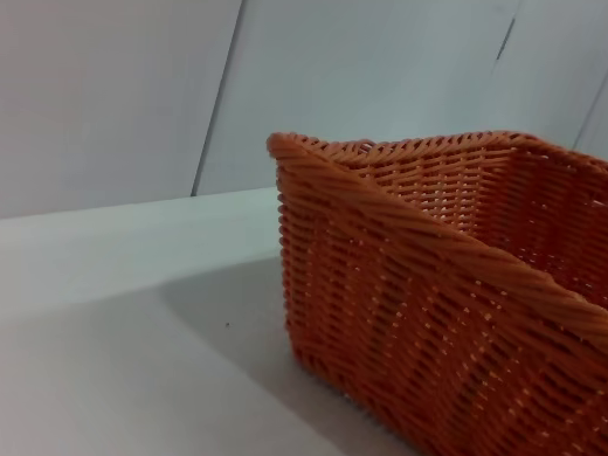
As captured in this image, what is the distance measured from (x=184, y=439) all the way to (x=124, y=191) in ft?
0.71

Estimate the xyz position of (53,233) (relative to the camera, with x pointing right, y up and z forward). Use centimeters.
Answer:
(-14.8, -0.3, 41.7)

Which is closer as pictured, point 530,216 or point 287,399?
point 287,399

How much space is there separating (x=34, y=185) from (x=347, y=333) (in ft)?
0.68

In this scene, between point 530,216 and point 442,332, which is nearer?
point 442,332

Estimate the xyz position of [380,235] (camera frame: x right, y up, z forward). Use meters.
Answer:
(0.032, -0.003, 0.299)

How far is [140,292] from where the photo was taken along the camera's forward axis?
39.0 centimetres

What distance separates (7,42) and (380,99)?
353 mm

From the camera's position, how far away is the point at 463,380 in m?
0.30

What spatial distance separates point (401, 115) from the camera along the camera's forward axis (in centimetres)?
67.2

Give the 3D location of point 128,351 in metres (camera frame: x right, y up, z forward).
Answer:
(-0.084, -0.059, 0.340)

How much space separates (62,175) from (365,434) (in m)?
0.23

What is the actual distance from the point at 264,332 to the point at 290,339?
27 millimetres

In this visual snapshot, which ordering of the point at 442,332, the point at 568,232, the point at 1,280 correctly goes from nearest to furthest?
the point at 442,332, the point at 1,280, the point at 568,232

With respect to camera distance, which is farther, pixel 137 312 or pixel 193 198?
pixel 193 198

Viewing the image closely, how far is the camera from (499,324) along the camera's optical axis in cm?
27.6

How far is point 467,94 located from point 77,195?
0.45 m

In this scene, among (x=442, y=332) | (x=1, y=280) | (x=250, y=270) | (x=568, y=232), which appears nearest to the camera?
(x=442, y=332)

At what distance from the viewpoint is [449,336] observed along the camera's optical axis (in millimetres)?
297

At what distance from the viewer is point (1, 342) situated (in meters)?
0.32

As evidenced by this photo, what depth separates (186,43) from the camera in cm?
44.4

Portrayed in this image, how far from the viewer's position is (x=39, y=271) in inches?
14.82

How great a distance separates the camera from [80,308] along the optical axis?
35.9 centimetres
